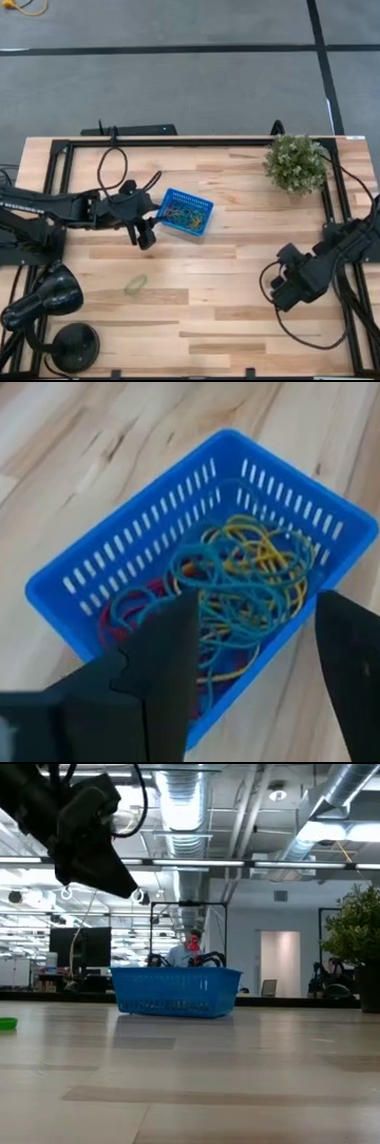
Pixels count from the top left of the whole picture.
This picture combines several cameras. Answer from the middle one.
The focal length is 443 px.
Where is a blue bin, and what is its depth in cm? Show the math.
Location: (95, 569)
Opposite edges: (128, 500), (287, 642)
Apparent size = √((287 - 128)² + (642 - 500)²) = 213 px
True size ≈ 11.4 cm
Depth = focal length × true size / apparent size = 443 × 11.4 / 213 = 23.7 cm
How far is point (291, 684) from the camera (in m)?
0.24
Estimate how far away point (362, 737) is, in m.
0.08
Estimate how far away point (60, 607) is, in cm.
23.2
